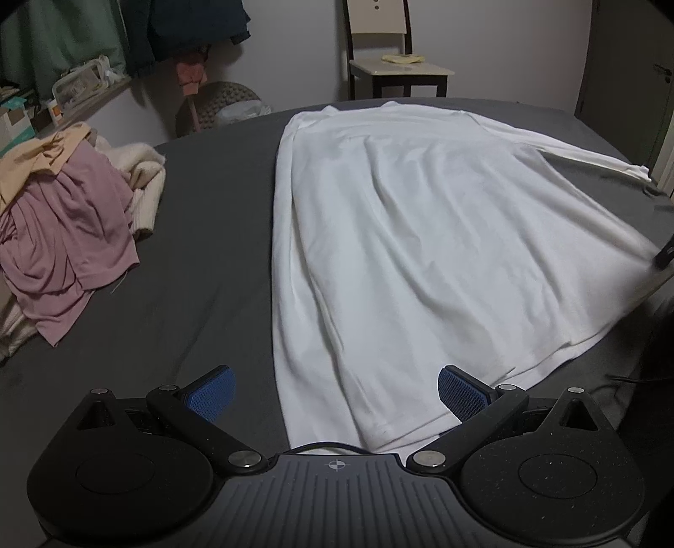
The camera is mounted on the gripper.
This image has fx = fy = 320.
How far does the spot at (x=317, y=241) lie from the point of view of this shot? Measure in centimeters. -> 32 cm.
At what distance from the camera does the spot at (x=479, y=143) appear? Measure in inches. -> 18 in.
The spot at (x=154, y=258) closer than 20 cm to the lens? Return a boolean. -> False
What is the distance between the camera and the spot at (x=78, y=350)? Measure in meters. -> 0.26 m.
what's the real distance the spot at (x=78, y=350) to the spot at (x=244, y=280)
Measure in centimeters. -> 22 cm.
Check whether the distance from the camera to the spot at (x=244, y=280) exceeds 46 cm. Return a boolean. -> False
